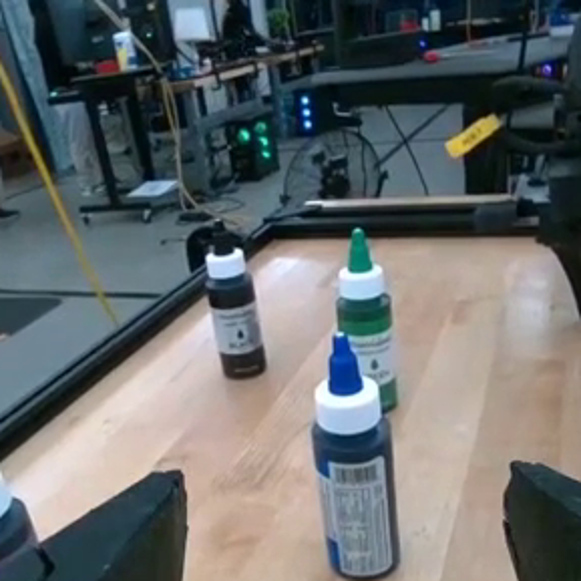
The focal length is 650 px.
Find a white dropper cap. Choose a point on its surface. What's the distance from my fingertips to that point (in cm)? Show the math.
Where the fingertips would meet: at (341, 482), depth: about 11.0 cm
White dropper cap: at (348, 403), depth: about 27.0 cm
Ahead = object depth - fingertip depth = 27.0 - 11.0 = 16.0 cm
Right of the fingertips: about 1.8 cm
Down from the fingertips: about -0.5 cm
Straight-line distance = sqrt(ahead^2 + right^2 + down^2) = sqrt(16.0^2 + 1.8^2 + (-0.5)^2) = 16.1 cm
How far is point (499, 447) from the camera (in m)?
0.380
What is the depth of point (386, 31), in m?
1.205
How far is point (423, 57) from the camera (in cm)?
117.5
